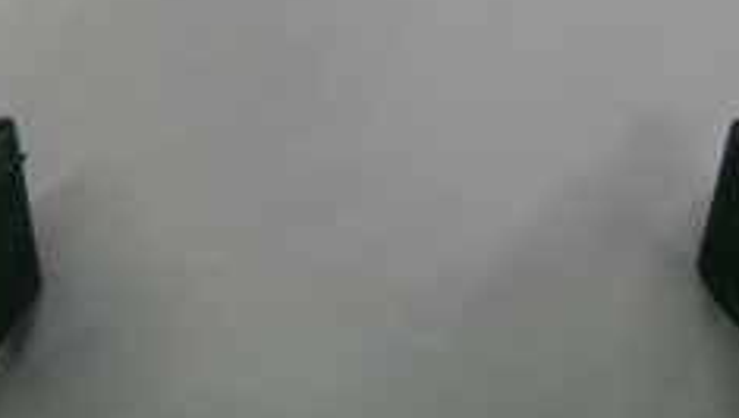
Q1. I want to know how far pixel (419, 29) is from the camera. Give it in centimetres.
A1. Its depth is about 11.2 cm.

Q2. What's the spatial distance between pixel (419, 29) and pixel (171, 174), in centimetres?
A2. About 4.7 cm, straight-line.

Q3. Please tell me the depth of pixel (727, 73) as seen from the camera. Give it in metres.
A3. It's roughly 0.114 m from the lens.

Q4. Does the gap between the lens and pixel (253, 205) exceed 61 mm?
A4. Yep.

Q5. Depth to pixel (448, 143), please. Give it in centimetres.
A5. Close to 10.6 cm.

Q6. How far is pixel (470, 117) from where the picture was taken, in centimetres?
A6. About 10.8 cm from the camera.

